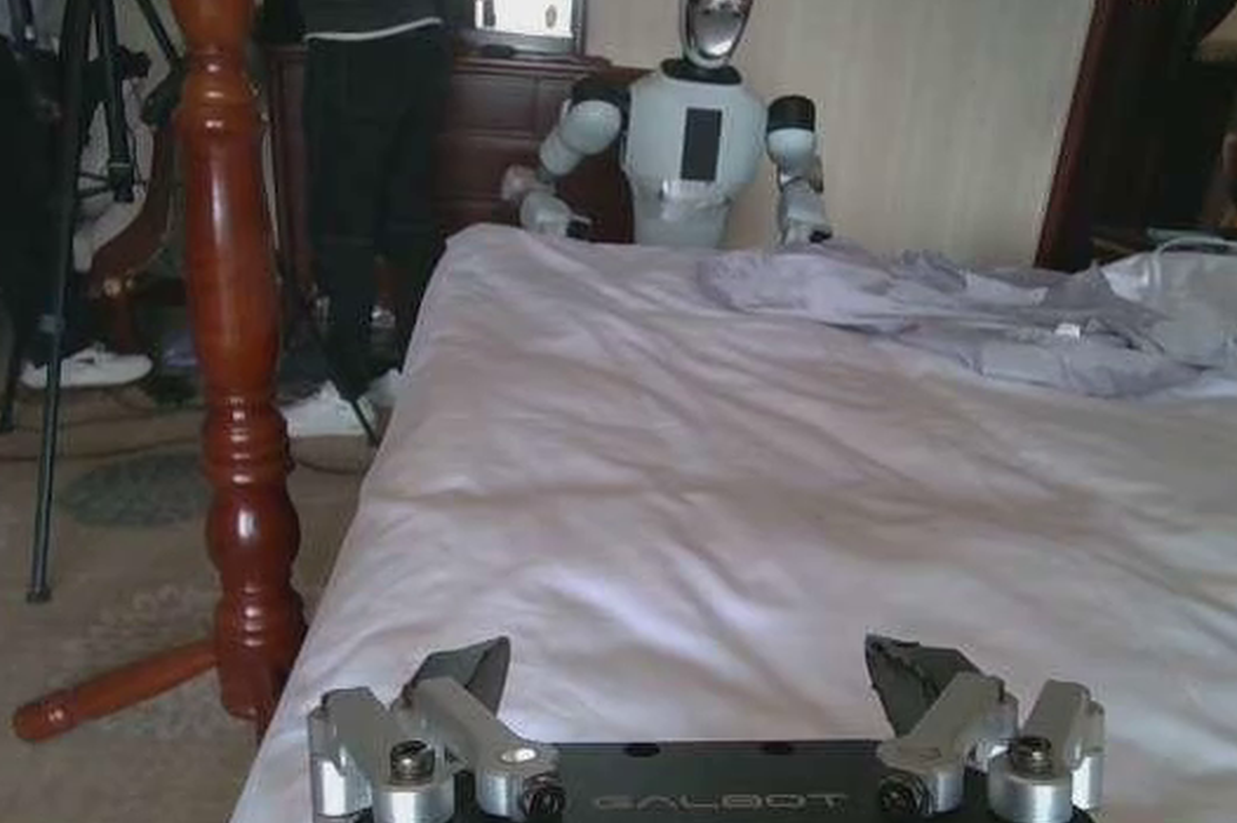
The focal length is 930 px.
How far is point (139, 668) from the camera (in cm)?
119.9
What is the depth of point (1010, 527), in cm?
59.9
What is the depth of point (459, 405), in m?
0.750
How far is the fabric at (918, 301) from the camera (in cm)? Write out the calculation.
Physical span ≈ 60.6 cm
Edge pixels: (702, 263), (1225, 356)
Span in pixels = √((1225 − 702)² + (356 − 263)²) = 531 px
Depth = focal length × physical span / span in pixels = 930 × 60.6 / 531 = 106.1 cm
